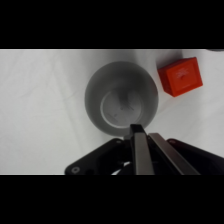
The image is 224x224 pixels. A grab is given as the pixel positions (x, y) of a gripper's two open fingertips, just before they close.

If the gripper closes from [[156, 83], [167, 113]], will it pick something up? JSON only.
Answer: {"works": false, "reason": "slips"}

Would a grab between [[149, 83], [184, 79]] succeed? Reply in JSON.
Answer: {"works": false, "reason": "finger_hits_object"}

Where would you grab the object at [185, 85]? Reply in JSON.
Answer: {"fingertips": [[169, 98], [181, 53]]}

